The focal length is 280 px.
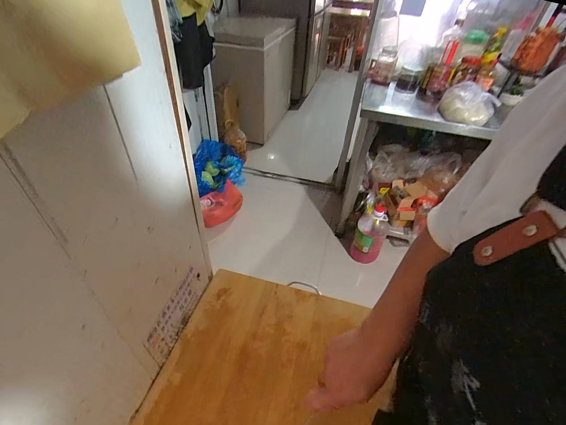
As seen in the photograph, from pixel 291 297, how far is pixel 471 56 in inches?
51.88

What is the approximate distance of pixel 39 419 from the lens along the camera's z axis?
10.11 inches

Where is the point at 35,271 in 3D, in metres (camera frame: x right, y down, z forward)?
(-0.202, 0.048, 0.228)

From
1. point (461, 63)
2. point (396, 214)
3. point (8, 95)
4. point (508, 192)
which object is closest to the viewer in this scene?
point (8, 95)

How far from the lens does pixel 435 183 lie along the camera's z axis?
1.59 m

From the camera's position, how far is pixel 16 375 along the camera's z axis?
0.23 m

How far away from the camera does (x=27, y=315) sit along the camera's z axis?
0.23m

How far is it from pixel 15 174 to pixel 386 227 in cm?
143.3

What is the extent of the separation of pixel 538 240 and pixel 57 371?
0.42 m

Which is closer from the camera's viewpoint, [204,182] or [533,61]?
[533,61]

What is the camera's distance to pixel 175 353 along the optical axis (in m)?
0.49

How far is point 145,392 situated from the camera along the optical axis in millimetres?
433

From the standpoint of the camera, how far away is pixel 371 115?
43.42 inches

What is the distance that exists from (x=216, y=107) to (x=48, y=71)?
1.98 metres

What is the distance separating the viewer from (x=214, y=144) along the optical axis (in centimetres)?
205.1

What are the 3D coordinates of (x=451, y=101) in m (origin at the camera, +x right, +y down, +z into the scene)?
(0.650, -0.426, 1.082)

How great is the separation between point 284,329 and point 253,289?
105 mm

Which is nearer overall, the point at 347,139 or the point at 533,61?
the point at 533,61

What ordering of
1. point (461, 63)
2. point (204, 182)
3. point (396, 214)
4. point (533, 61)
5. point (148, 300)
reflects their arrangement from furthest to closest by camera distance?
point (204, 182) > point (396, 214) > point (461, 63) > point (533, 61) > point (148, 300)

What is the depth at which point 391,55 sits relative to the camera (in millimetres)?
1237

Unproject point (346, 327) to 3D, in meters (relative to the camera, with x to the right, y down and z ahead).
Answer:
(0.121, 0.218, 0.531)

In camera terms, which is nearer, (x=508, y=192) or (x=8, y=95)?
(x=8, y=95)

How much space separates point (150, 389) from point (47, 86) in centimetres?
44.6
